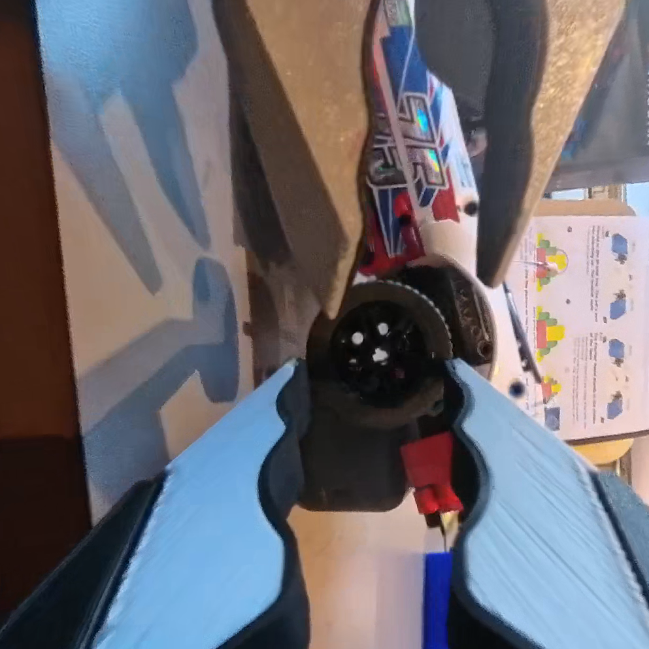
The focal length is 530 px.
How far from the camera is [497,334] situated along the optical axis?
0.556ft

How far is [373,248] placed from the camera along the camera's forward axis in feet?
0.620

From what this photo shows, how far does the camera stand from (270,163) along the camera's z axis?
0.108 metres

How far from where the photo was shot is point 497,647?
0.060 meters

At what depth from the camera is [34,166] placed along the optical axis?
124 mm

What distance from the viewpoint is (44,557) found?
11.6 centimetres
